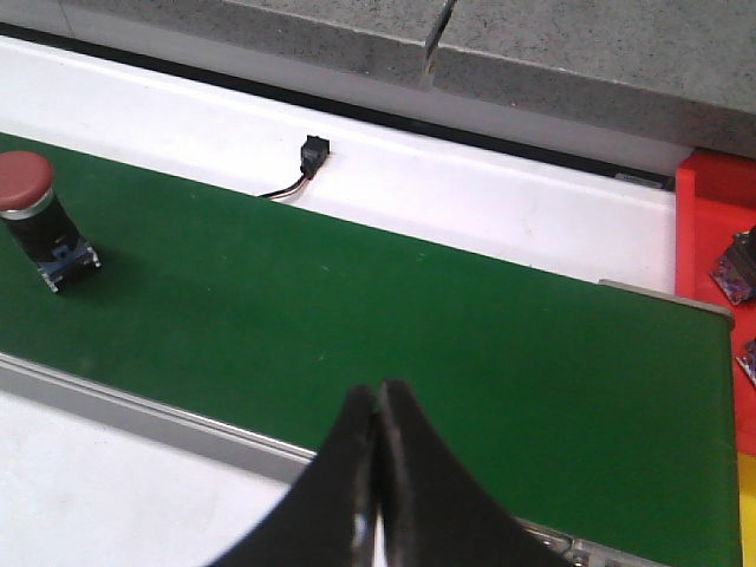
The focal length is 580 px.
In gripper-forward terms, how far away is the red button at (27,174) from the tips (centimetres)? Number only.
17.5
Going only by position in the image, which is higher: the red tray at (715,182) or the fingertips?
The red tray at (715,182)
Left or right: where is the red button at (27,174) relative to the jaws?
left
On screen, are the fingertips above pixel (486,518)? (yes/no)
Yes
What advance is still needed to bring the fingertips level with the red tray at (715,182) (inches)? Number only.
14.0
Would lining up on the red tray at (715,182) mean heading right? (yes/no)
Yes
